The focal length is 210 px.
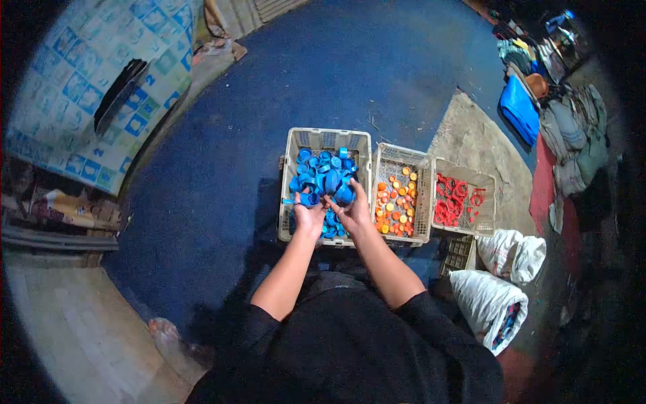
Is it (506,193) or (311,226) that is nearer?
(311,226)

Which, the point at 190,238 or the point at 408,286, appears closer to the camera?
the point at 408,286

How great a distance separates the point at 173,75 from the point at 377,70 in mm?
1660

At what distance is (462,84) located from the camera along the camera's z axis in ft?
4.920

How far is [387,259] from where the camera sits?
434mm

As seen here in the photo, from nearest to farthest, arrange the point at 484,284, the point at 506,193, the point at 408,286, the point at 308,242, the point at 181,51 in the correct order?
1. the point at 408,286
2. the point at 308,242
3. the point at 484,284
4. the point at 181,51
5. the point at 506,193

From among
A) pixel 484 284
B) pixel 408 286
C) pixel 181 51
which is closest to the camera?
pixel 408 286

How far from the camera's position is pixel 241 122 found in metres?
1.490

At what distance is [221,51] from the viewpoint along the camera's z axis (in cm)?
132.9

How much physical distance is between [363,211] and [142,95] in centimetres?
151.9

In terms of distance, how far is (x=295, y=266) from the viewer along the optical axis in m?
0.461

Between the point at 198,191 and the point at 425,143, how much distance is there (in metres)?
1.895

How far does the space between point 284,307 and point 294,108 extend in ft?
4.772

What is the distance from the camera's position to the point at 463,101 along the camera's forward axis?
4.976ft

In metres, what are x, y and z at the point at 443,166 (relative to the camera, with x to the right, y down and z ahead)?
(0.722, -0.210, 0.994)

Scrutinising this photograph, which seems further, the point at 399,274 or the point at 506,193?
the point at 506,193

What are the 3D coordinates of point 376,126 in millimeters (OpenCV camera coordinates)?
(470, -596, 1491)

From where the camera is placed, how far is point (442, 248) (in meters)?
1.319

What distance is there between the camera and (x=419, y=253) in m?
1.403

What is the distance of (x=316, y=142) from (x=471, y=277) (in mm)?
1167

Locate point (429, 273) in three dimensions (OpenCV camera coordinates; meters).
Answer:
(0.857, 0.532, 1.332)

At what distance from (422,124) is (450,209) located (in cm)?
87.9

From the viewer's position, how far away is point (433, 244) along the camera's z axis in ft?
4.441
